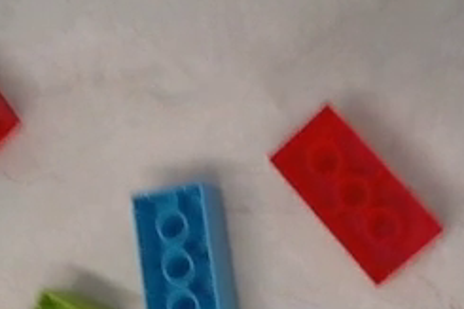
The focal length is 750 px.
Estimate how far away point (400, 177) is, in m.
0.290
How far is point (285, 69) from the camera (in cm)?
31.1
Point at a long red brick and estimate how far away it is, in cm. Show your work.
Pixel: (353, 190)
Edges: (295, 132), (411, 257)
Size in the image = sqrt((411 - 295)^2 + (257 - 132)^2) = 171 px
Physical size ≈ 6.3 cm
Depth = focal length * physical size / size in the image = 750 * 6.3 / 171 = 27.6 cm
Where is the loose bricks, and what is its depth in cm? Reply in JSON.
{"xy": [184, 262], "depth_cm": 29.8}
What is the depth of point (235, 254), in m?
0.308
